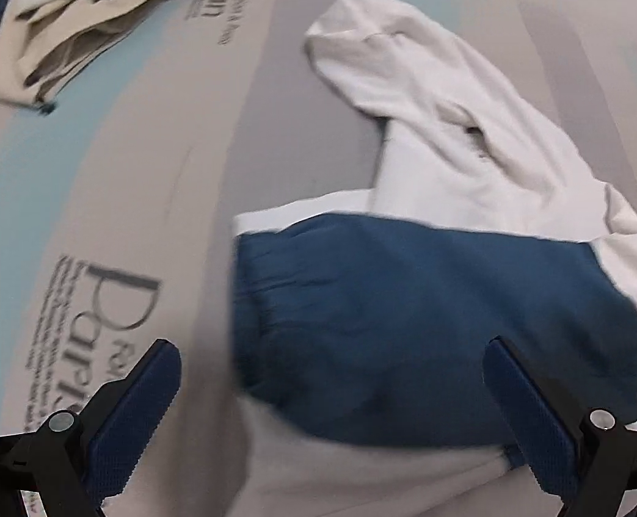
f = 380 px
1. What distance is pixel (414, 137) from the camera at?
332 mm.
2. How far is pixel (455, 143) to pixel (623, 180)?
324 mm.
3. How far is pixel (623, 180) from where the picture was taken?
414 mm.
